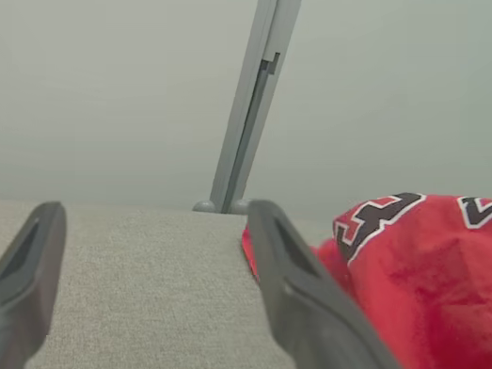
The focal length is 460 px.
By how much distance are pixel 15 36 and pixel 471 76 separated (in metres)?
0.76

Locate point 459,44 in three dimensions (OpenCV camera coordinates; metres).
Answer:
(0.356, -0.236, 0.835)

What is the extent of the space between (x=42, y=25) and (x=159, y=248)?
0.38m

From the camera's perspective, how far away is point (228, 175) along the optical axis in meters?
0.80

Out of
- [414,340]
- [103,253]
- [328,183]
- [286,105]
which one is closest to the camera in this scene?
[414,340]

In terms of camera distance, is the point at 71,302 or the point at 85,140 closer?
the point at 71,302

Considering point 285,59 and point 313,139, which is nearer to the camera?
point 285,59

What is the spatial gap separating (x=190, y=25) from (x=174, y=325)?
475 mm

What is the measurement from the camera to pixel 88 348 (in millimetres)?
264

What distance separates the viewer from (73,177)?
69.3 centimetres

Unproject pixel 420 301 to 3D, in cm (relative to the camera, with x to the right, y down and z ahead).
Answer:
(10.3, 7.0, 30.5)

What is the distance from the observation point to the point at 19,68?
0.59m

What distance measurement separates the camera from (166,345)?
28.3 centimetres

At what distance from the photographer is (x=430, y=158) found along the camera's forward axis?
0.93 m

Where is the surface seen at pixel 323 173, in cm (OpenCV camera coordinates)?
(13.4, -1.9, 86.9)

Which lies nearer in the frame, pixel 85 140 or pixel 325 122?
pixel 85 140

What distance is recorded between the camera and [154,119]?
2.291ft

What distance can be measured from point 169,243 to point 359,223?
15.4 cm

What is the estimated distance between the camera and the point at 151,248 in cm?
38.4

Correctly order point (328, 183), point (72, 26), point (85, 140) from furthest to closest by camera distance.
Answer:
point (328, 183), point (85, 140), point (72, 26)

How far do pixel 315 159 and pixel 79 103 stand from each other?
420mm

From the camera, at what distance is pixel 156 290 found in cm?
33.0

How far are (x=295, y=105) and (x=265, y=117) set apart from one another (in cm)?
5.3
